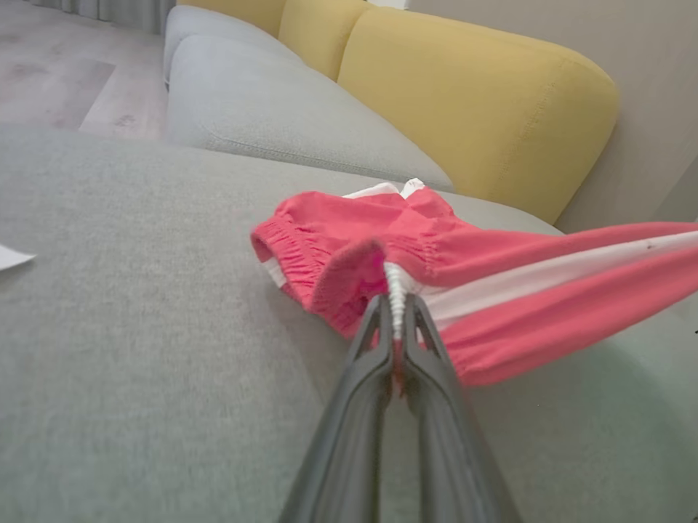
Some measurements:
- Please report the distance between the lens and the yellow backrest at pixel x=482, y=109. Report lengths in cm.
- Around 81 cm.
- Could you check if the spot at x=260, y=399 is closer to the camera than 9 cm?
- No.
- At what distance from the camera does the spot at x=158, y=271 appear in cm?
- Around 22 cm.
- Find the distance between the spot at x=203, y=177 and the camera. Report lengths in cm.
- Around 34 cm.
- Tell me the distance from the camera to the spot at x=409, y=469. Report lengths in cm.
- Around 17 cm.
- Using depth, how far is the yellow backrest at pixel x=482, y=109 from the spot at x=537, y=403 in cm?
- Around 76 cm.
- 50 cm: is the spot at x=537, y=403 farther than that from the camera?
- No.
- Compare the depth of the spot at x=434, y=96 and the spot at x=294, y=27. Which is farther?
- The spot at x=294, y=27.
